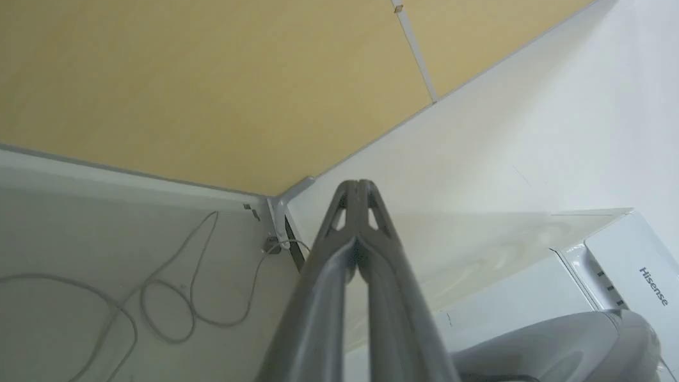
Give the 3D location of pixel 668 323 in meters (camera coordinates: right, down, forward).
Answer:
(0.446, 0.183, 0.382)

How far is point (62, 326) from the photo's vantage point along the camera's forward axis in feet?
1.841

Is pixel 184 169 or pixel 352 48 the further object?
pixel 184 169

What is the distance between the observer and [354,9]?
57.4 centimetres

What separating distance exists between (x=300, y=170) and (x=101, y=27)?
0.679m

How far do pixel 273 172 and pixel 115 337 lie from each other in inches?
22.11

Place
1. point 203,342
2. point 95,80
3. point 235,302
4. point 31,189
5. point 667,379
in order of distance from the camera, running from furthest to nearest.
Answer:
point 235,302 → point 203,342 → point 31,189 → point 95,80 → point 667,379

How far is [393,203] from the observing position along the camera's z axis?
1.105m

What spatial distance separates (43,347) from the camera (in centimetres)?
52.5

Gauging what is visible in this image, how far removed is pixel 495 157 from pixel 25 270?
1154 mm

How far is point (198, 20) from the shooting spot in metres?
0.501

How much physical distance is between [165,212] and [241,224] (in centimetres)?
26.7

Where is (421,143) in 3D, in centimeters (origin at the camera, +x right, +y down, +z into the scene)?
(29.1, -17.0, 109.0)

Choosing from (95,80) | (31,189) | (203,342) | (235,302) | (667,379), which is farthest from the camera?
(235,302)

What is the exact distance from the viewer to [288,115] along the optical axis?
31.03 inches

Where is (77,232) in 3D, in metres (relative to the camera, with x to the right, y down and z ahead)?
(-0.533, 0.085, 0.664)

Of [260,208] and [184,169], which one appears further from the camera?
[260,208]

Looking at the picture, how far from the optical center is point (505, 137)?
0.946 meters

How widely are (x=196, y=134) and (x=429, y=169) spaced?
0.723 metres

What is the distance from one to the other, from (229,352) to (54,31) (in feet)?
2.407

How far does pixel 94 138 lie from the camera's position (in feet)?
2.074

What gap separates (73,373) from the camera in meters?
0.539

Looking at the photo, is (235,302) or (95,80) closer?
(95,80)
